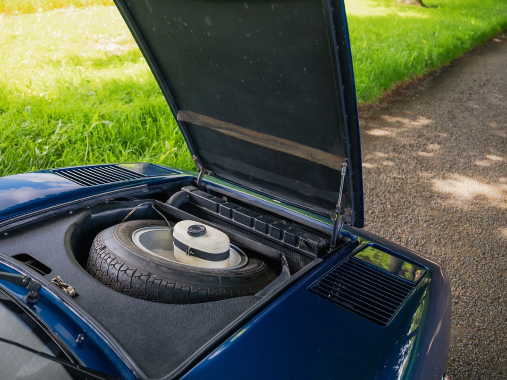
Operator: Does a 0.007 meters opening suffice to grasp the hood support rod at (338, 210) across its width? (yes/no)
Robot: No.
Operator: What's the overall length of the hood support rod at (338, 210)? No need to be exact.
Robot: About 0.3 meters.
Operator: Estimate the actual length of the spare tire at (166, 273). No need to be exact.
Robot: It's 0.5 meters long.
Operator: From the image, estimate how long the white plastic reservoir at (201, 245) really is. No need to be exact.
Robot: I'd guess 0.2 meters.
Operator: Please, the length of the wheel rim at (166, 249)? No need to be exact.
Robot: That's around 0.4 meters.
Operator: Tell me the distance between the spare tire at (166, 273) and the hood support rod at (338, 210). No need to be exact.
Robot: My estimate is 0.6 meters.
